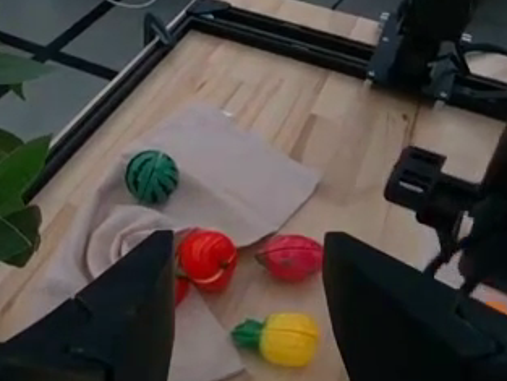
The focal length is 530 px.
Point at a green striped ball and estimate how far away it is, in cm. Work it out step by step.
Position in the image: (153, 172)
Endpoints: (132, 157), (169, 193)
Size in pixels = √((169 − 132)² + (193 − 157)²) = 52 px
Physical size ≈ 6.0 cm
Distance = focal length × physical size / size in pixels = 530 × 6.0 / 52 = 61.2 cm
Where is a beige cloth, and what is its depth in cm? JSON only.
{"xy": [242, 190], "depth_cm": 64.4}
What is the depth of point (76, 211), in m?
0.62
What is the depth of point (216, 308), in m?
0.54
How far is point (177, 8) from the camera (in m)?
2.62
